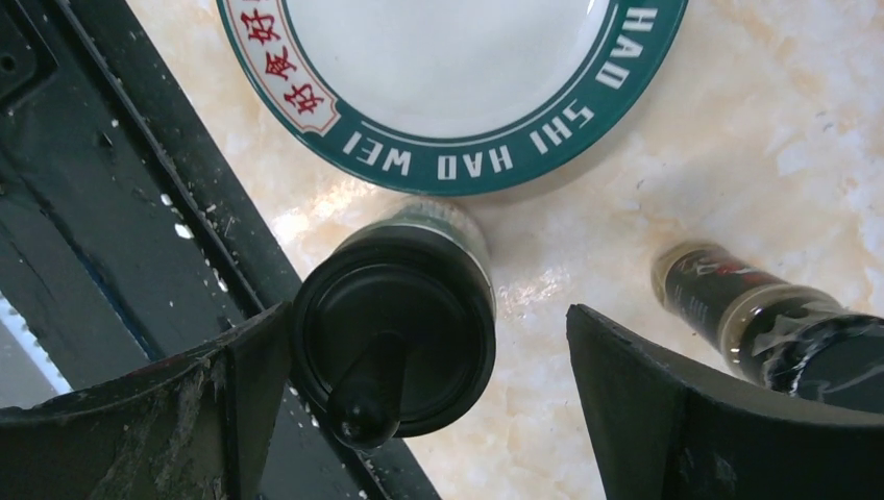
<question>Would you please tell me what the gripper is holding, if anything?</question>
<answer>The gripper doesn't appear to be holding anything, as its fingers are spread open near the black-lidded container.</answer>
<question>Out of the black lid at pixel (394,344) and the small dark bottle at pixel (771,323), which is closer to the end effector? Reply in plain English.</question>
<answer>The black lid — that one's closer.</answer>
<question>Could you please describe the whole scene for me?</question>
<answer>A white plate with a green rim, bearing white lettering and red Chinese characters, sits on a cream, marble-patterned surface. Below it is a clear container with a round black lid and a knob-like handle, and a small dark bottle with a black cap stands to the right. A dark object with a long straight edge runs along the left side, and two black gripper fingers reach in from the bottom corners.</answer>
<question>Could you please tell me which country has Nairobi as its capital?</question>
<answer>Kenya</answer>
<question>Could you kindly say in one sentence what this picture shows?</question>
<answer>The picture shows a close view from above of a green-rimmed plate, a black-lidded container and a small dark bottle on a marble-patterned surface, with open black gripper fingers in front.</answer>
